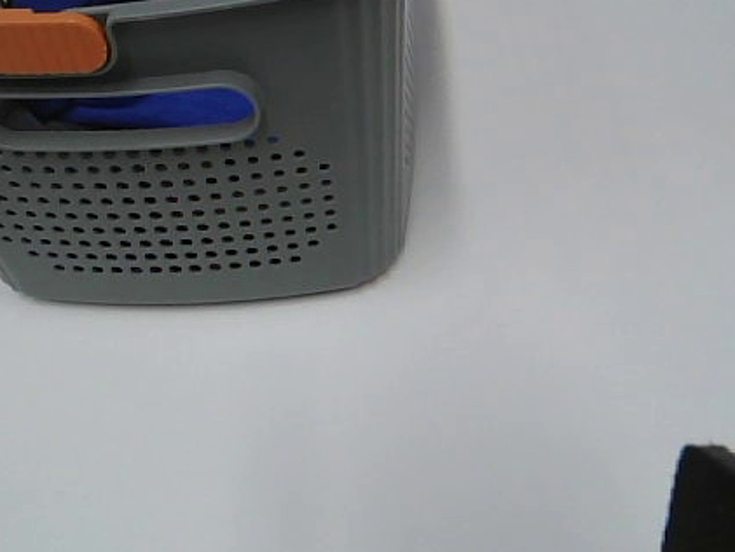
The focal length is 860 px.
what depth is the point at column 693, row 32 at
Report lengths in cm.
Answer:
59 cm
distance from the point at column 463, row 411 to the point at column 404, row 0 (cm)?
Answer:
19 cm
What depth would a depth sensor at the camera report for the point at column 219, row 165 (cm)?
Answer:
38 cm
